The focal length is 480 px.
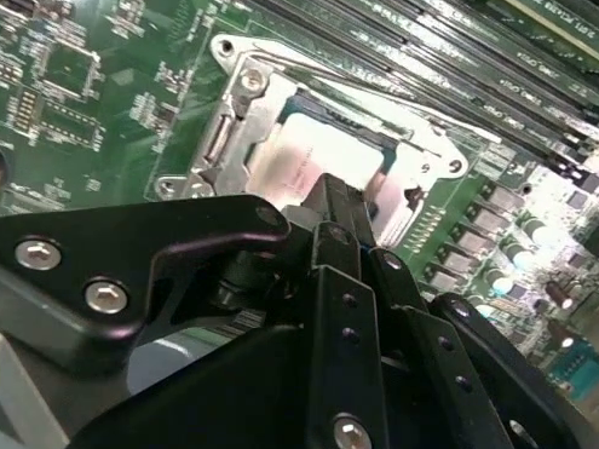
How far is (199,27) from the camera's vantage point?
0.16m

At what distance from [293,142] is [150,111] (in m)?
0.05

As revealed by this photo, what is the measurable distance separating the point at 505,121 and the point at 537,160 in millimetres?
22

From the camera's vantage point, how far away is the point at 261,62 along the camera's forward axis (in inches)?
6.36

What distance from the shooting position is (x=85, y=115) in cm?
17.2

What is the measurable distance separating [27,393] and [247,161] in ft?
0.39

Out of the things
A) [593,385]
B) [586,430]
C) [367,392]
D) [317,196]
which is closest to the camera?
[367,392]

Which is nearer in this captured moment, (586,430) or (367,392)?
(367,392)

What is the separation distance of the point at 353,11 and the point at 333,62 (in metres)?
0.02

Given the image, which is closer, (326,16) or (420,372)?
(420,372)

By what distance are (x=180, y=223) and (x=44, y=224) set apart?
2.5 centimetres

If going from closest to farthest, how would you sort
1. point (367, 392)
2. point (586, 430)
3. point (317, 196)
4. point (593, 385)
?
1. point (367, 392)
2. point (586, 430)
3. point (317, 196)
4. point (593, 385)

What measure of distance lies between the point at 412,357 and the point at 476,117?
113mm

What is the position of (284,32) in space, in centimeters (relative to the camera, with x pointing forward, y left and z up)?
(16.1, 0.5, 6.5)

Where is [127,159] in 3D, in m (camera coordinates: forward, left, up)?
(0.179, 0.064, 0.024)

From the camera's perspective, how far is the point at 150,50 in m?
0.16

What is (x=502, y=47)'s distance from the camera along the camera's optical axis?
0.17m

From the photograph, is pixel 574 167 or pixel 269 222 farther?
pixel 574 167

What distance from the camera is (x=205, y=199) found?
0.10m

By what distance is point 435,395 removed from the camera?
81 millimetres

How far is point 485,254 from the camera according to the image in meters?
0.20

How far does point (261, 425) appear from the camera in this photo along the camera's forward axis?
66mm

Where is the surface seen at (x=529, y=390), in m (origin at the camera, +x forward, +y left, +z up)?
(0.098, -0.048, -0.034)
